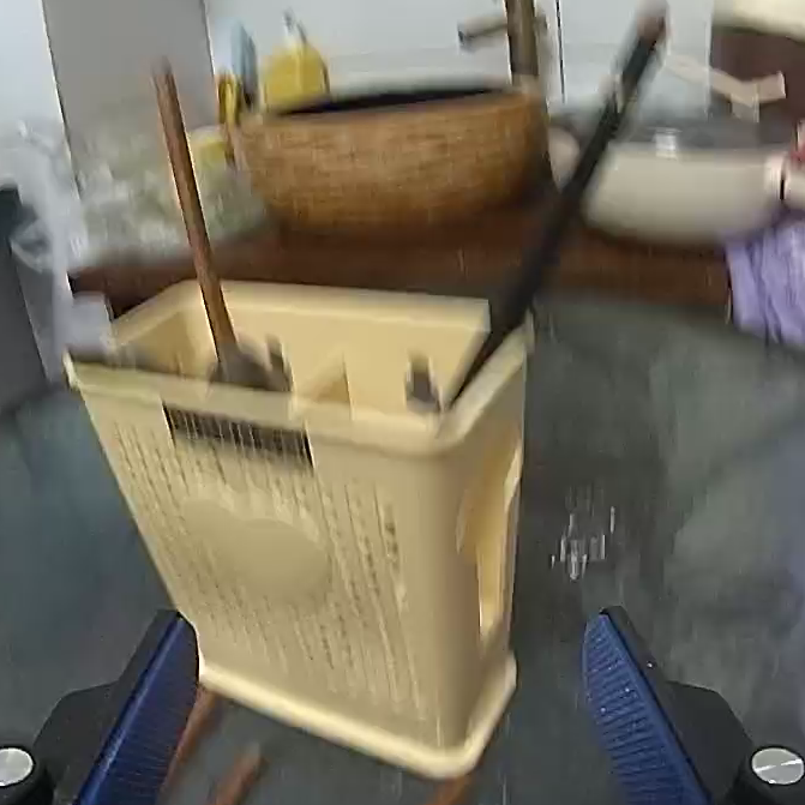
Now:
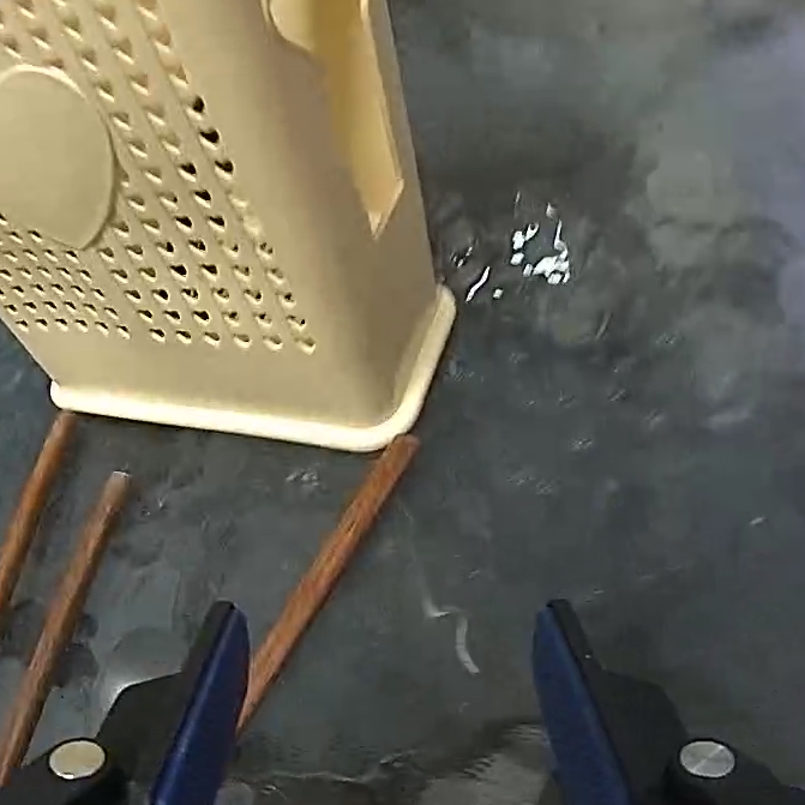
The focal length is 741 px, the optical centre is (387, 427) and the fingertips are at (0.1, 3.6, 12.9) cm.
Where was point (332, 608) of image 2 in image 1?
out of view
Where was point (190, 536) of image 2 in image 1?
out of view
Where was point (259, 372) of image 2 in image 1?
[377, 711]
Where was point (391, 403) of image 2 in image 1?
[462, 740]
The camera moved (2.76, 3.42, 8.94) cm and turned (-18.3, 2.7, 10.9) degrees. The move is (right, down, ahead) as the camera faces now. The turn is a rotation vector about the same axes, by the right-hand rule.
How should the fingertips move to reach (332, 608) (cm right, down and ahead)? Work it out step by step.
Same point in image 1: out of view, so can't triangulate
Depth by eye ~ 17.2 cm
Right of the camera = (x - centre x) * depth / focal length = (332 - 387) * 17.2 / 741 = -1.3 cm
Down from the camera = (y - centre y) * depth / focal length = (608 - 427) * 17.2 / 741 = 4.2 cm
From the fingertips = (right, down, depth) - fingertips = (-1.3, 4.2, 17.2) - (0.1, 3.6, 12.9) = (-1.4, 0.6, 4.3) cm
Between the fingers? no
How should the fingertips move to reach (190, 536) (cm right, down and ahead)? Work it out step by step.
Same point in image 1: out of view, so can't triangulate
Depth by eye ~ 19.4 cm
Right of the camera ~ -5.4 cm
Down from the camera ~ 3.0 cm
From the fingertips = (right, down, depth) - fingertips = (-5.4, 3.0, 19.4) - (0.1, 3.6, 12.9) = (-5.5, -0.6, 6.5) cm
Between the fingers? no
